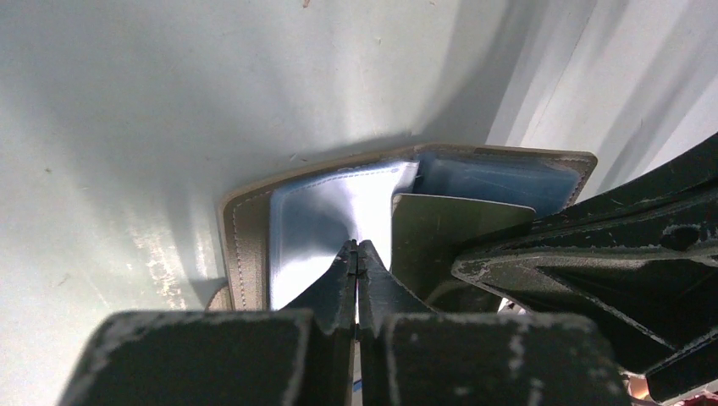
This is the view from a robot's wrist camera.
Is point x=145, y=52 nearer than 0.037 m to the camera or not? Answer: No.
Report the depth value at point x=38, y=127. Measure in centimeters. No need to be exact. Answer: 7 cm.
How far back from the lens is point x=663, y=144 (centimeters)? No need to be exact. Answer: 34 cm.
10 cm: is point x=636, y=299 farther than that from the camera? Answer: Yes.
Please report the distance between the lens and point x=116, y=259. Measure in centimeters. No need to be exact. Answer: 10 cm.
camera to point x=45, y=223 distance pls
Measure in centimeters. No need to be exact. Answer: 9 cm.
